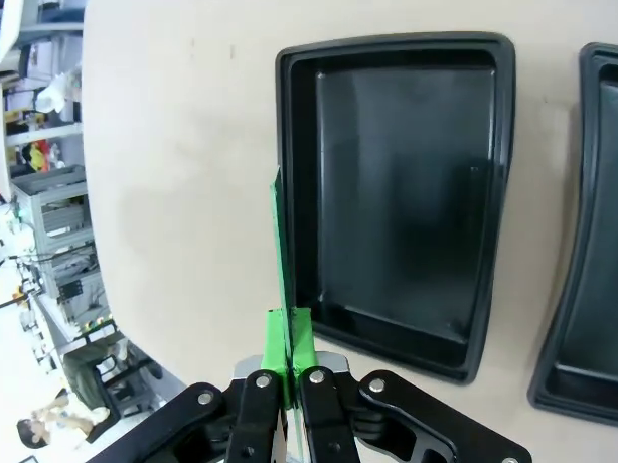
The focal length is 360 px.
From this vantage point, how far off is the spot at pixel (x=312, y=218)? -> 24.8 cm
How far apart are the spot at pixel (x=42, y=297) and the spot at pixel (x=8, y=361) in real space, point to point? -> 48.8 cm
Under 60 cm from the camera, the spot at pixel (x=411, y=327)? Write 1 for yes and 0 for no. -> 1
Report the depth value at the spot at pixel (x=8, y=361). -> 152.7 cm
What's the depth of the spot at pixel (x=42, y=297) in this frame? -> 185.0 cm
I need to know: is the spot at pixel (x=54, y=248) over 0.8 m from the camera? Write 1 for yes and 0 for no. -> 1
